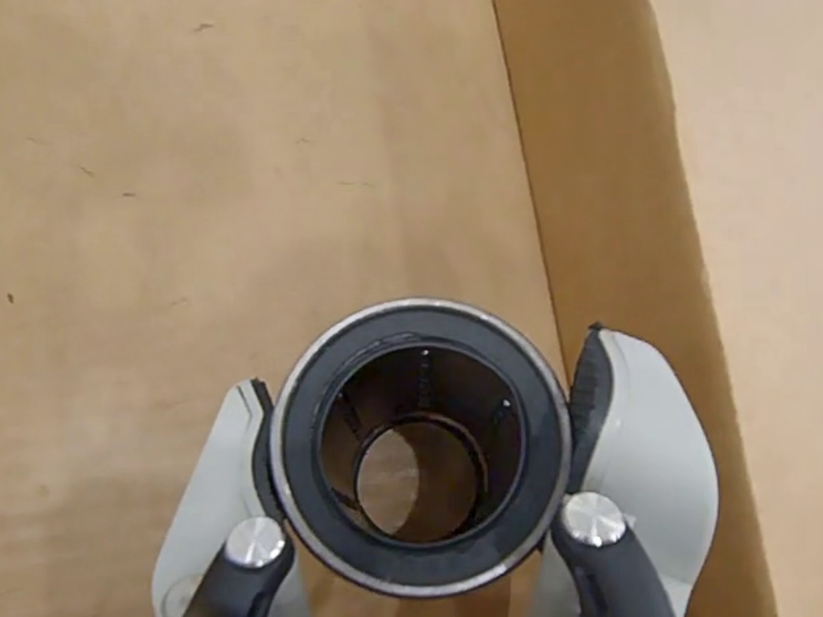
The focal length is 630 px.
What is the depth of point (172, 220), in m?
0.180
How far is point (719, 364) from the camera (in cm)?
13.2
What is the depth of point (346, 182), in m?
0.190
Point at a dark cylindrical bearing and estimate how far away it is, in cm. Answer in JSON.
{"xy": [447, 467], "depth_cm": 18.3}
